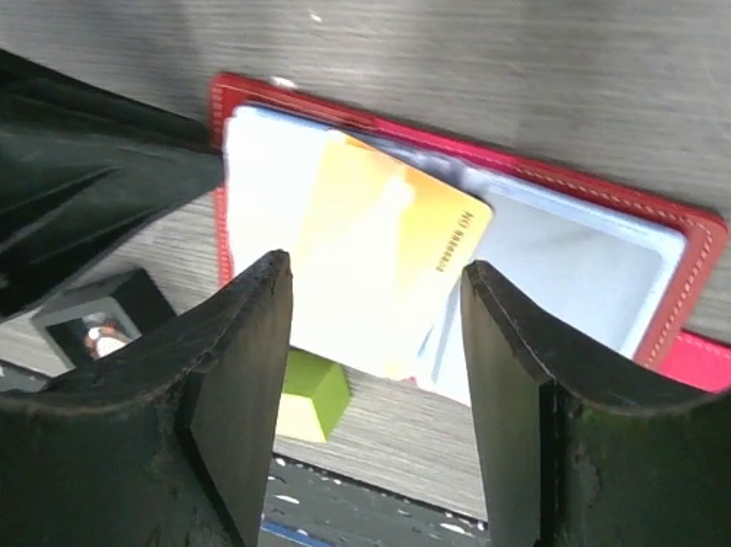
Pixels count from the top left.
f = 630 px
If y coordinates were measured upward from the bottom edge of the photo, which of the green block at (x=313, y=405) or the tan-orange credit card at (x=390, y=233) would have the larger y?
the tan-orange credit card
Which border of the image, left or right, is nearer to the red cover at (x=236, y=89)?
left
